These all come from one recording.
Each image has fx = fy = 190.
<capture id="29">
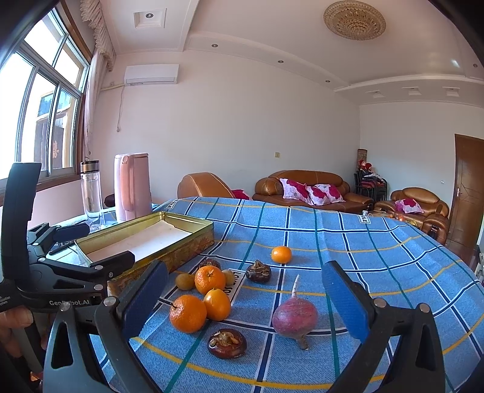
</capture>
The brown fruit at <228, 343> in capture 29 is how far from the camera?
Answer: 0.5 feet.
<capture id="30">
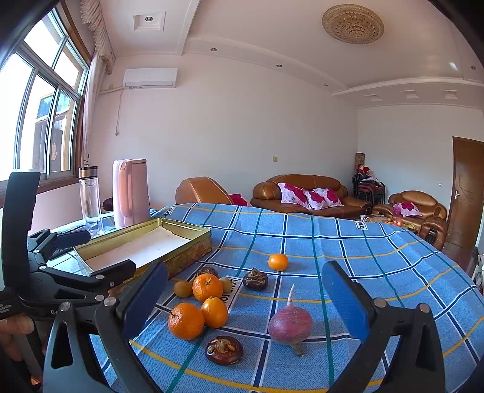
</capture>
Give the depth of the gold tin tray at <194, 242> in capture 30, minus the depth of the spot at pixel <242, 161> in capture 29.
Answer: -8.1 feet.
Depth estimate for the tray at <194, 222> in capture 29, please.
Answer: 1.5 feet.
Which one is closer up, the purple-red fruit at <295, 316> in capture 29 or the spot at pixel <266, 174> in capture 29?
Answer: The purple-red fruit at <295, 316> in capture 29.
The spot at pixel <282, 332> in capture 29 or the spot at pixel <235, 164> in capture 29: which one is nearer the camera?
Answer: The spot at pixel <282, 332> in capture 29.
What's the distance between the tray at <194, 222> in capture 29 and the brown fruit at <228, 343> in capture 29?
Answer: 1.2 feet.
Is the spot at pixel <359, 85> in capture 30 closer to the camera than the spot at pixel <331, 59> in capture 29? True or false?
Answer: False.
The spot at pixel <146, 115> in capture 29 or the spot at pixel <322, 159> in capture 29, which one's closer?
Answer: The spot at pixel <146, 115> in capture 29.
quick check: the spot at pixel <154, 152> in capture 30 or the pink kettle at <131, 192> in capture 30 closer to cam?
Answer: The pink kettle at <131, 192> in capture 30.
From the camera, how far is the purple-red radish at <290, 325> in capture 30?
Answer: 0.5 feet.
